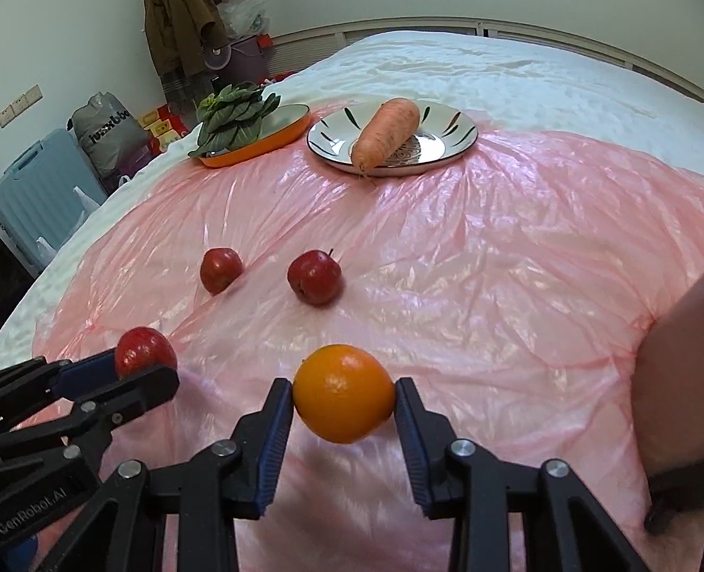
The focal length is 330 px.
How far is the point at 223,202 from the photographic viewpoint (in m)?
0.288

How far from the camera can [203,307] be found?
21.5cm

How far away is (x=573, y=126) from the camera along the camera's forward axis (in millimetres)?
308

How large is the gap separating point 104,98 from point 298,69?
48.79 inches

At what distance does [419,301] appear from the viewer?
0.185 metres

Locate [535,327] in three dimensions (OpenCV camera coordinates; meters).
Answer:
(0.102, 0.022, 0.160)

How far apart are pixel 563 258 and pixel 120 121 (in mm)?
1598

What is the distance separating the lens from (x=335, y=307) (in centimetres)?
19.6

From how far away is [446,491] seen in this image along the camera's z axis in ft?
0.207

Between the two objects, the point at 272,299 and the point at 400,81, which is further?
the point at 400,81

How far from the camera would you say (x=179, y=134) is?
1479 millimetres

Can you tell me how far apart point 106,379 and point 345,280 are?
0.512 feet

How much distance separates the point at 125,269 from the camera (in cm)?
25.7

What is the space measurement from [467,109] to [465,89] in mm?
108

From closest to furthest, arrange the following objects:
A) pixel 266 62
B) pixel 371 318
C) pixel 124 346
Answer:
pixel 124 346, pixel 371 318, pixel 266 62

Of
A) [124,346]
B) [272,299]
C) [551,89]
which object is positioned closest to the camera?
[124,346]

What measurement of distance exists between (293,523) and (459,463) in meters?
0.097

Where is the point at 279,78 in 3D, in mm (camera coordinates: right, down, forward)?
(-420, -1235, 1609)

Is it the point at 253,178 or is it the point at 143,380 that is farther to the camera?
the point at 253,178

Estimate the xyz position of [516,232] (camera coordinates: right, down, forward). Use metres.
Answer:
(0.115, -0.039, 0.205)

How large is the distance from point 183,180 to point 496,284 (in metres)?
0.378

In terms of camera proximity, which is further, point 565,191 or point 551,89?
point 551,89

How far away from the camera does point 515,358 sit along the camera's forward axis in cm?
15.1
